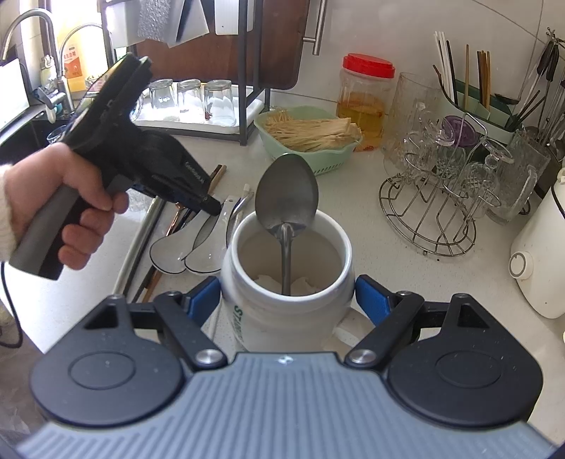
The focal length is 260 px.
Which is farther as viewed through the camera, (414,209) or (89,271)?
(414,209)

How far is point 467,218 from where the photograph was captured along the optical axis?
0.342m

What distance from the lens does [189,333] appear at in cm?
6.6

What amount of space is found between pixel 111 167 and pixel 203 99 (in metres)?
0.346

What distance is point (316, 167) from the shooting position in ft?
1.188

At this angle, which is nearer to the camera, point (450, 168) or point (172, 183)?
point (172, 183)

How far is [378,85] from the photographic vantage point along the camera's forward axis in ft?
1.225

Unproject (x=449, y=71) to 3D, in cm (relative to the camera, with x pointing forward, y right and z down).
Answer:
(30.6, 25.8, -23.8)

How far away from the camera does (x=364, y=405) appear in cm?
4.1

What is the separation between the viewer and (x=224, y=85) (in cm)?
42.0

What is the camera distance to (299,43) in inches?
14.94

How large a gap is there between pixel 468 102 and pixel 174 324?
0.518 meters

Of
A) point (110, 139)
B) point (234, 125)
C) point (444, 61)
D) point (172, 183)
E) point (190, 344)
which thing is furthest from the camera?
point (234, 125)

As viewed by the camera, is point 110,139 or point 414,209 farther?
point 414,209

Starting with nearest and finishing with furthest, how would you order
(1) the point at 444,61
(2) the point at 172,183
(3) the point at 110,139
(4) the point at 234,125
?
(3) the point at 110,139, (2) the point at 172,183, (1) the point at 444,61, (4) the point at 234,125

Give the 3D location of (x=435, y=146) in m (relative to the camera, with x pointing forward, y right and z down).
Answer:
(0.302, 0.199, -0.101)

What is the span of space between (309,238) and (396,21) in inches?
18.06

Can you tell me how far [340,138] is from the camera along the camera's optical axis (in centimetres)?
32.8

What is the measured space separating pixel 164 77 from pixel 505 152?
0.637 m

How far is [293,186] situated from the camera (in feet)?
0.434

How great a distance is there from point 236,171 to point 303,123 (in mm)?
125

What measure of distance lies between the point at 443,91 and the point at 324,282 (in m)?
0.396

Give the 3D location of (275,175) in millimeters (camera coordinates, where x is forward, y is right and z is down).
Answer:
(130, -6, -23)
